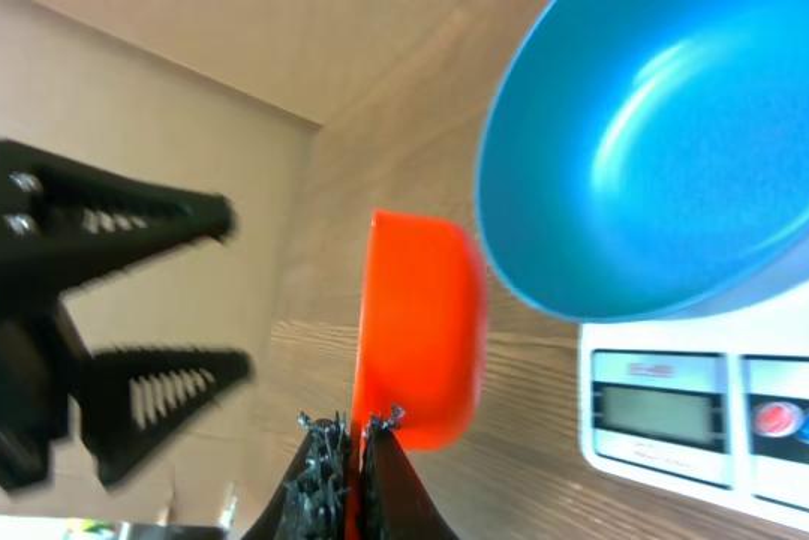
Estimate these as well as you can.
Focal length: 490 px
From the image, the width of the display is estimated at 2 cm.
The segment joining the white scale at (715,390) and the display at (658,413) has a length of 3 cm.
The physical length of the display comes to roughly 5 cm.
